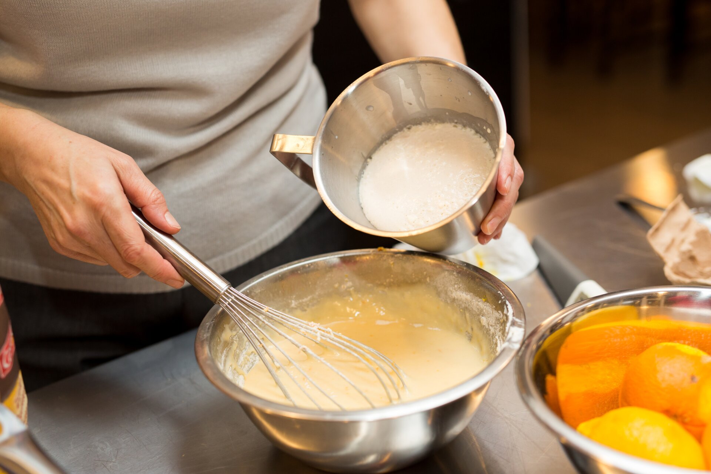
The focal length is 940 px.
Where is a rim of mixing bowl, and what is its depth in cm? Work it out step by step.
Location: (382, 411)
Edge pixels: (200, 368), (522, 340)
Span in pixels = sqrt((522 - 200)**2 + (368 - 340)**2) = 323 px
True span ~ 22.1 cm
Depth = focal length * true span / span in pixels = 940 * 22.1 / 323 = 64.3 cm
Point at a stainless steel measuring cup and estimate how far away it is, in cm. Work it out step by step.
Location: (379, 123)
Edge pixels: (289, 168), (503, 115)
Span in pixels = sqrt((503 - 289)**2 + (168 - 115)**2) = 220 px
True span ~ 18.4 cm
Depth = focal length * true span / span in pixels = 940 * 18.4 / 220 = 78.6 cm
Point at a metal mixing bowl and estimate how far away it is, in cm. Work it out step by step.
Location: (385, 423)
Edge pixels: (220, 388), (522, 326)
Span in pixels = sqrt((522 - 220)**2 + (388 - 326)**2) = 308 px
True span ~ 22.0 cm
Depth = focal length * true span / span in pixels = 940 * 22.0 / 308 = 67.1 cm
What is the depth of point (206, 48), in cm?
90.1
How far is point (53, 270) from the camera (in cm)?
93.2
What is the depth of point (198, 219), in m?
0.941
